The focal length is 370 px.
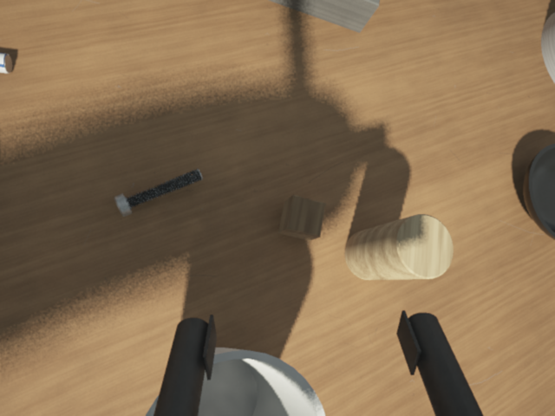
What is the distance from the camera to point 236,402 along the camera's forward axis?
20.4 cm

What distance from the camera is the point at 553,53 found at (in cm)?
31.6

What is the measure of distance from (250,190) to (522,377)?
9.01 inches

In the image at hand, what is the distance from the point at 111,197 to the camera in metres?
0.213

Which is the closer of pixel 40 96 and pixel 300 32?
pixel 40 96

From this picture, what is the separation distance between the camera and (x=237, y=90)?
0.246 metres

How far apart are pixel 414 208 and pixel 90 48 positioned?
0.775 ft

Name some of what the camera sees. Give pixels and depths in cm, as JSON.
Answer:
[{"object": "bolt", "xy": [156, 191], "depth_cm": 21.2}, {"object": "cylinder", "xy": [401, 250], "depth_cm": 18.2}]

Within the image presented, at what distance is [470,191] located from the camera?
0.908 feet

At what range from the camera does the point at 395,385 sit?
23.3 centimetres

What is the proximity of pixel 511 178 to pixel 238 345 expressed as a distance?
0.242m

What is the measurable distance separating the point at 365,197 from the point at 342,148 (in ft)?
0.122

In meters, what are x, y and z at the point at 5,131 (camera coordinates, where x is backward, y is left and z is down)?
(-0.206, 0.151, -0.043)

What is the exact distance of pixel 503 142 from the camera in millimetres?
294

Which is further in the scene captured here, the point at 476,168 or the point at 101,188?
the point at 476,168

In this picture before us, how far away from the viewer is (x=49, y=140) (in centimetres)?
21.1

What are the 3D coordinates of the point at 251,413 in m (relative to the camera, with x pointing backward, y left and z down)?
(-0.205, 0.015, 0.114)

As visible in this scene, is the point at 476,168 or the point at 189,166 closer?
the point at 189,166
